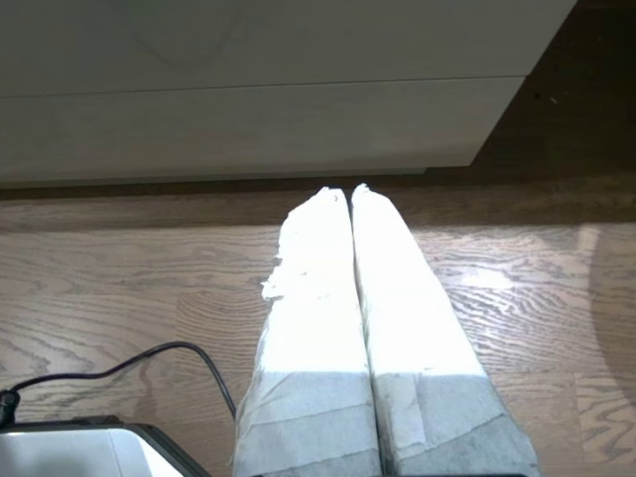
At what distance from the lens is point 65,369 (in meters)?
0.84

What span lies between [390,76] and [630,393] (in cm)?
58.7

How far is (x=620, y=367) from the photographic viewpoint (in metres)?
0.82

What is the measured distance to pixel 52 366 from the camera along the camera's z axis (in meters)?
0.85

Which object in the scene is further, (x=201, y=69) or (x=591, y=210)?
(x=591, y=210)

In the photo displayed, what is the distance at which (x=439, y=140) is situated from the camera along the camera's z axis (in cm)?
74.3

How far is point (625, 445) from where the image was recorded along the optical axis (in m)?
0.80

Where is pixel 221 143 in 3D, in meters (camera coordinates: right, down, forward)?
(-0.128, -0.125, 0.740)

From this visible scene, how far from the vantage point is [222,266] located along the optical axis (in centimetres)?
88.6

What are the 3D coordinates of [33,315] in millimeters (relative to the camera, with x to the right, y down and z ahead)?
(-451, 122, 869)

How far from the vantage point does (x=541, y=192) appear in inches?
35.28

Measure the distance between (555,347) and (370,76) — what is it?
50.4 cm

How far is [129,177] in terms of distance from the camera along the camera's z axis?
0.84 m

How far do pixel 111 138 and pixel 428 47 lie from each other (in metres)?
0.41

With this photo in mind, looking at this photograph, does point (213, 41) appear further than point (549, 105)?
No

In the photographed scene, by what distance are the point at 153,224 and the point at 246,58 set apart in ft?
1.40

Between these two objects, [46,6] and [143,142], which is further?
[143,142]

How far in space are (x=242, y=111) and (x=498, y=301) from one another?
0.47m

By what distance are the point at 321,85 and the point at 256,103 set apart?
0.272 feet

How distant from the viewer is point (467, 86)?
616 millimetres

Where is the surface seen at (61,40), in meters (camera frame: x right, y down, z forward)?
(-0.248, -0.191, 0.531)
